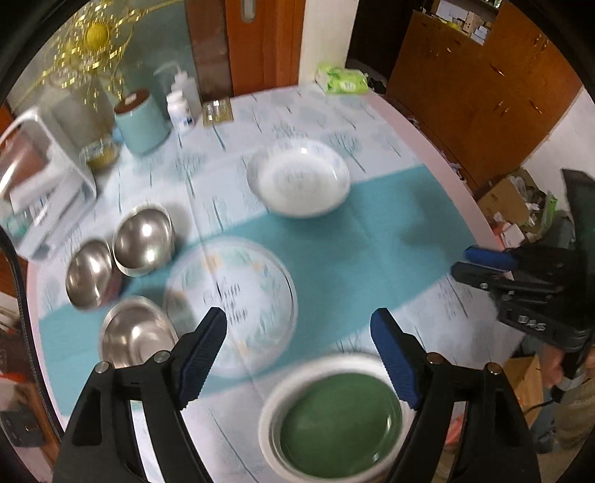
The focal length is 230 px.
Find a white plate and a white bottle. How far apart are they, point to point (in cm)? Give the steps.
White plate: at (300, 178), depth ≈ 39.8 cm
White bottle: at (180, 114), depth ≈ 38.7 cm
Difference in the image plane ≈ 30.8 cm
Depth difference = 39.8 - 38.7 = 1.1 cm
Total distance = sqrt(difference in the image plane^2 + depth difference^2) = sqrt(30.8^2 + 1.1^2) = 30.8 cm
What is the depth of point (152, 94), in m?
0.36
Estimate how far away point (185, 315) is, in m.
0.30
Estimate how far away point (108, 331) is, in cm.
23.5
